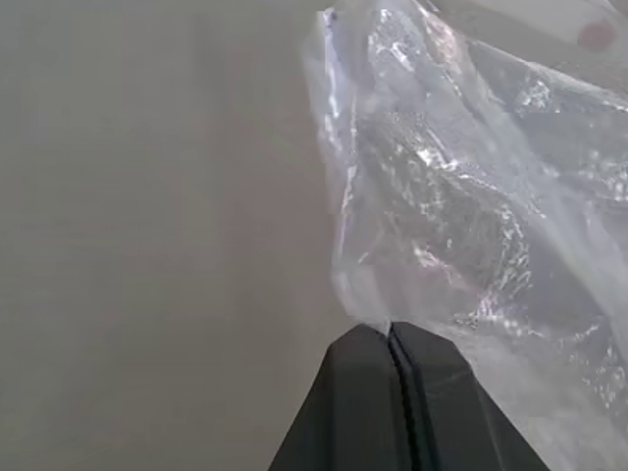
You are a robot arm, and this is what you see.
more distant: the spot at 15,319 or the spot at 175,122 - the spot at 175,122
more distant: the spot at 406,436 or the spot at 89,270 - the spot at 89,270
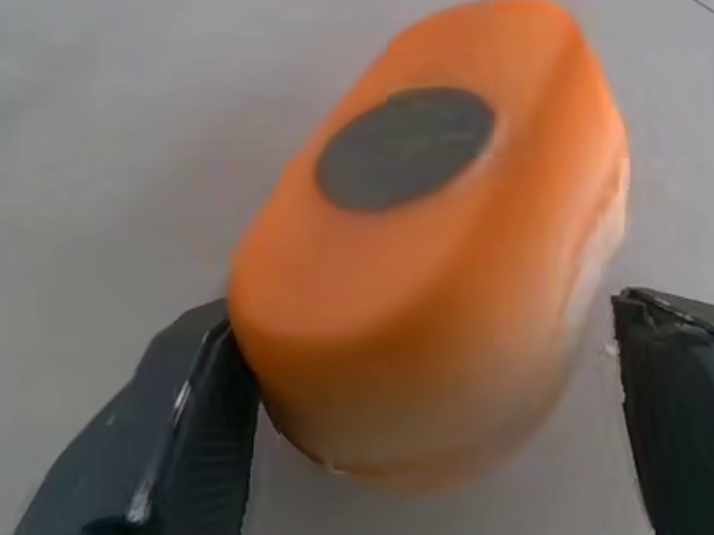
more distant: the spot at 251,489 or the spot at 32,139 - the spot at 32,139
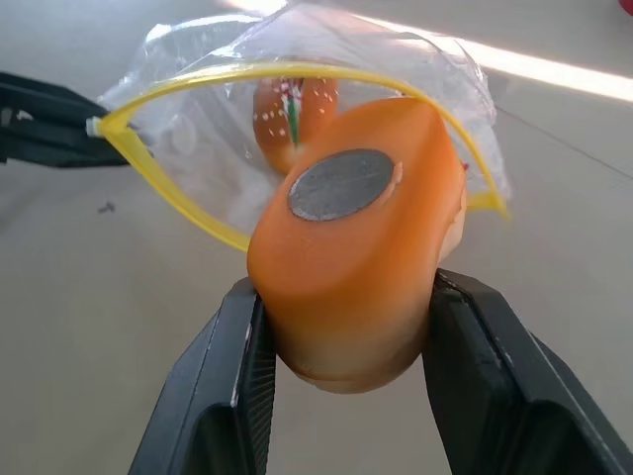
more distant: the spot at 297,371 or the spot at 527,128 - the spot at 527,128
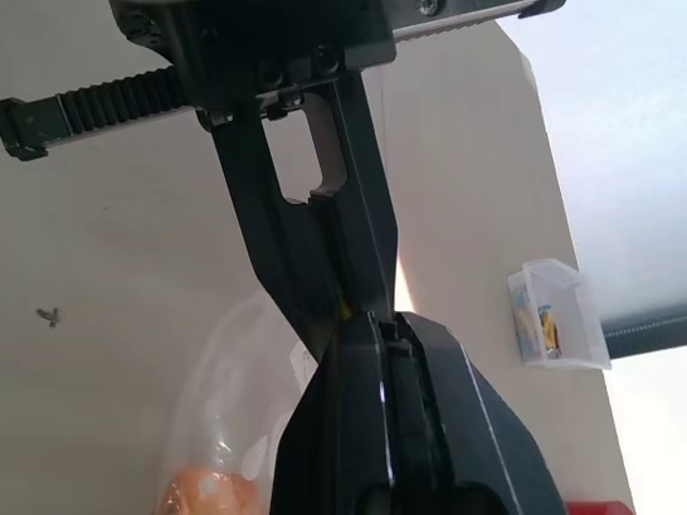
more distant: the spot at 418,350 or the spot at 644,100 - the spot at 644,100
